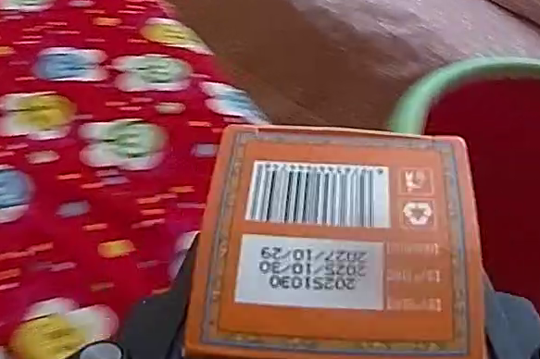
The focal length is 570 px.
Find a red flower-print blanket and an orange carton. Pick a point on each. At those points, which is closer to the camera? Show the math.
Red flower-print blanket: pixel (34, 122), depth ≈ 27.0 cm
Orange carton: pixel (338, 285), depth ≈ 8.0 cm
Depths: 8.0 < 27.0
Answer: orange carton
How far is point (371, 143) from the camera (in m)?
0.097
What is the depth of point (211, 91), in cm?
31.6
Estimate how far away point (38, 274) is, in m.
0.207
